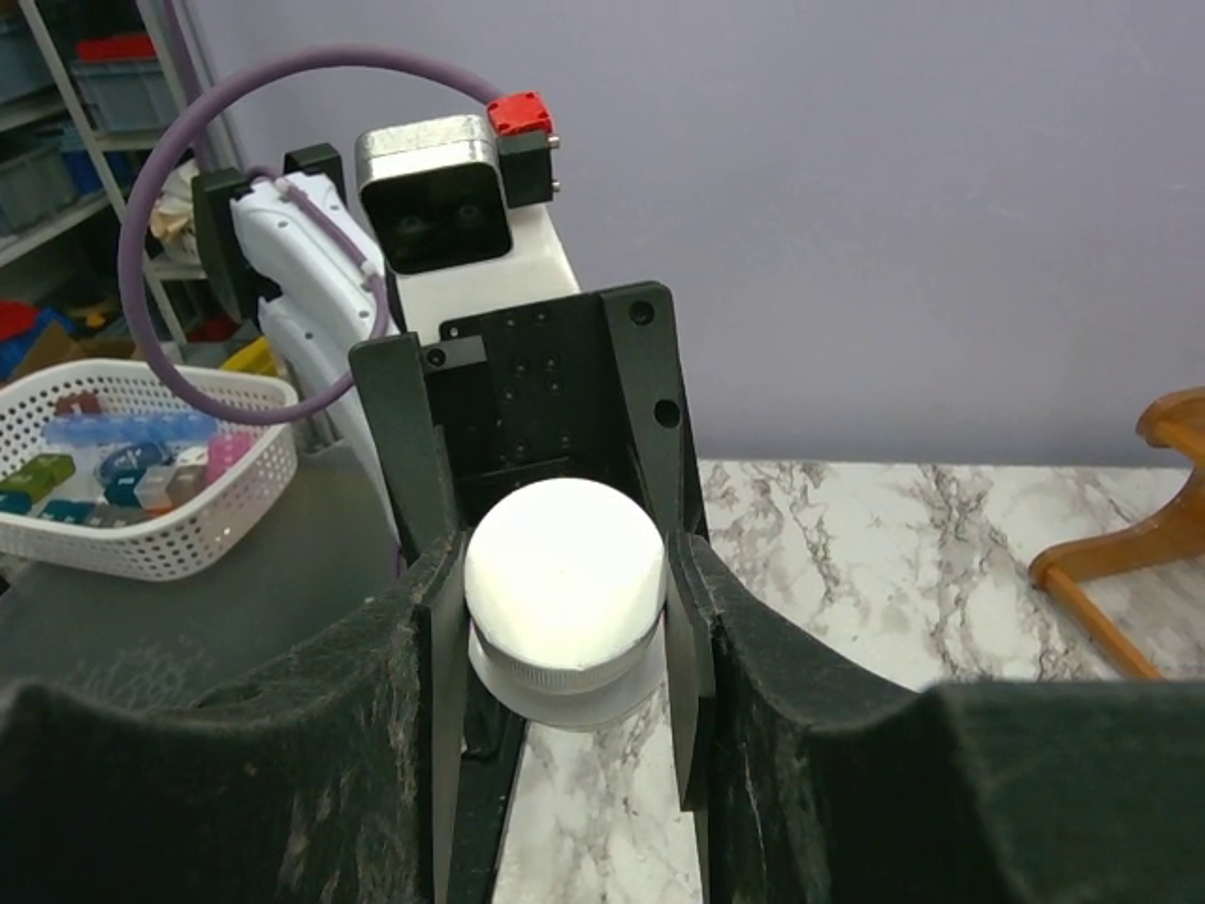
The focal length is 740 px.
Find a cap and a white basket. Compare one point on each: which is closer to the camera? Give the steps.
Cap: at (563, 575), depth ≈ 13.7 cm
White basket: at (132, 481), depth ≈ 69.8 cm
Comparison: 13.7 < 69.8
Closer: cap
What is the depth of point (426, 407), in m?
0.220
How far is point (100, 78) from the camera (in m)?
1.845
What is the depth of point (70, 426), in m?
0.785
